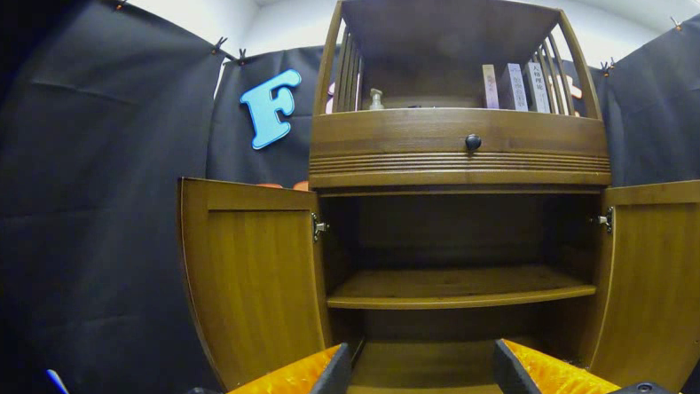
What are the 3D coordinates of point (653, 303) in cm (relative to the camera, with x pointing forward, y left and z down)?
(19.4, -41.2, 16.4)

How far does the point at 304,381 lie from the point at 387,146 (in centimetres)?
40.0

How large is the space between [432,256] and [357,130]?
480mm

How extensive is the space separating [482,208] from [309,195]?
1.684 ft

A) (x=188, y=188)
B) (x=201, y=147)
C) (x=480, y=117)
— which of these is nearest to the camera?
(x=188, y=188)

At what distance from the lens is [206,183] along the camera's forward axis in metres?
0.272

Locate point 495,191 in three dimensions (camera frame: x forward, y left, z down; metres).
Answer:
(0.402, -0.225, -0.014)

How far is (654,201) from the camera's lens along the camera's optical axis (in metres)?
0.222

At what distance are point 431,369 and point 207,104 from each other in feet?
4.096

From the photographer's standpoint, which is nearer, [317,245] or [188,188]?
[188,188]

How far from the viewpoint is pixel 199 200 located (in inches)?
10.29

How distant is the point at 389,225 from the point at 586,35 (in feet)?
4.911

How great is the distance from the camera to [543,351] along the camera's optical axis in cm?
50.0

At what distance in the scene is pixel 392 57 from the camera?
2.520 ft

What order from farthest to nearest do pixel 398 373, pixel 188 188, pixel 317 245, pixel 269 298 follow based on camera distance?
pixel 398 373
pixel 317 245
pixel 269 298
pixel 188 188

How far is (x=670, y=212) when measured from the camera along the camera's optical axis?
0.189 m

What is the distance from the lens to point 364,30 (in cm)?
64.8

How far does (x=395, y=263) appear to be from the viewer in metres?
0.770

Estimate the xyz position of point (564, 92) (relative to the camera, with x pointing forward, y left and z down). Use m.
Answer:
(0.487, -0.476, -0.303)

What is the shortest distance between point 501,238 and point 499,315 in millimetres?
272

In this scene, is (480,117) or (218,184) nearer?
(218,184)

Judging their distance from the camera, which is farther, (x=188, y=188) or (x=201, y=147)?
(x=201, y=147)

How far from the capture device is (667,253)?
0.186 meters
